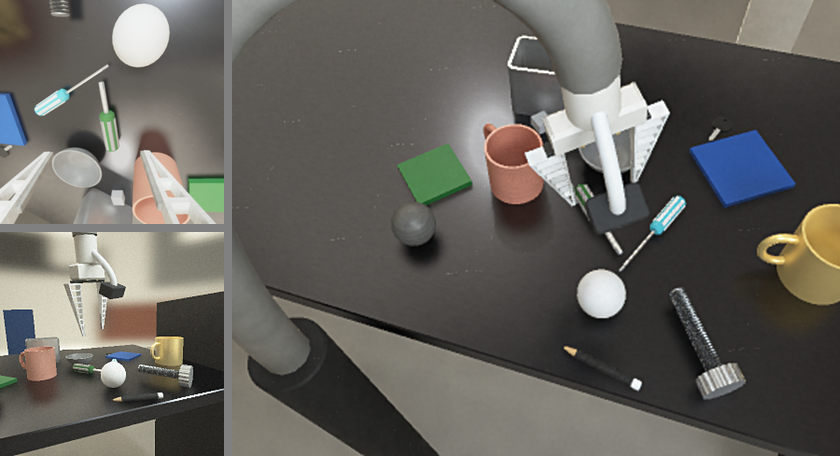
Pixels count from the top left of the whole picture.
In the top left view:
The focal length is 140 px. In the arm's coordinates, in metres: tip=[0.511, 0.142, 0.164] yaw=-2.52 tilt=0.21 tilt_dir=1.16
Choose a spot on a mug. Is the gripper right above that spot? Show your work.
Mug: pixel (144, 191)
Where the gripper would land: (117, 96)
Error right in the picture ≈ 0.046 m
Error up in the picture ≈ -0.106 m
Picture right, in the arm's axes = (cos(yaw), sin(yaw)) = (cos(-2.52), sin(-2.52)) = (-0.813, -0.582)
Picture up, in the arm's axes = (-sin(yaw), cos(yaw)) = (0.582, -0.813)
Move = error right * picture right + error up * picture up = 0.046 * (-0.813, -0.582) + (-0.106) * (0.582, -0.813) = (-0.099, 0.059) m
New position = tip + move = (0.511, 0.142) + (-0.099, 0.059) = (0.412, 0.201) m
Length of the move = sqrt((-0.099)^2 + 0.059^2) = 0.115 m
Lined up (within 0.02 m)? 0.115 >= 0.02, so no
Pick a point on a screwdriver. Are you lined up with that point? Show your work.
Screwdriver: pixel (108, 123)
Where the gripper would land: (117, 96)
Error right in the picture ≈ -0.010 m
Error up in the picture ≈ -0.033 m
Picture right, in the arm's axes = (cos(yaw), sin(yaw)) = (cos(-2.52), sin(-2.52)) = (-0.813, -0.582)
Picture up, in the arm's axes = (-sin(yaw), cos(yaw)) = (0.582, -0.813)
Move = error right * picture right + error up * picture up = -0.010 * (-0.813, -0.582) + (-0.033) * (0.582, -0.813) = (-0.011, 0.033) m
New position = tip + move = (0.511, 0.142) + (-0.011, 0.033) = (0.500, 0.175) m
Length of the move = sqrt((-0.011)^2 + 0.033^2) = 0.035 m
Lined up (within 0.02 m)? 0.035 >= 0.02, so no
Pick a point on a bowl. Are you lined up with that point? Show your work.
Bowl: pixel (77, 167)
Where the gripper would land: (117, 96)
Error right in the picture ≈ -0.080 m
Error up in the picture ≈ -0.156 m
Picture right, in the arm's axes = (cos(yaw), sin(yaw)) = (cos(-2.52), sin(-2.52)) = (-0.813, -0.582)
Picture up, in the arm's axes = (-sin(yaw), cos(yaw)) = (0.582, -0.813)
Move = error right * picture right + error up * picture up = -0.080 * (-0.813, -0.582) + (-0.156) * (0.582, -0.813) = (-0.026, 0.173) m
New position = tip + move = (0.511, 0.142) + (-0.026, 0.173) = (0.485, 0.315) m
Length of the move = sqrt((-0.026)^2 + 0.173^2) = 0.175 m
Lined up (within 0.02 m)? 0.175 >= 0.02, so no
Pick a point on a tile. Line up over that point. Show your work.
Tile: pixel (207, 193)
Where the gripper would land: (117, 96)
Error right in the picture ≈ 0.167 m
Error up in the picture ≈ -0.171 m
Picture right, in the arm's axes = (cos(yaw), sin(yaw)) = (cos(-2.52), sin(-2.52)) = (-0.813, -0.582)
Picture up, in the arm's axes = (-sin(yaw), cos(yaw)) = (0.582, -0.813)
Move = error right * picture right + error up * picture up = 0.167 * (-0.813, -0.582) + (-0.171) * (0.582, -0.813) = (-0.235, 0.042) m
New position = tip + move = (0.511, 0.142) + (-0.235, 0.042) = (0.276, 0.184) m
Length of the move = sqrt((-0.235)^2 + 0.042^2) = 0.239 m
Lined up before moving (within 0.02 m)? 0.239 >= 0.02, so no
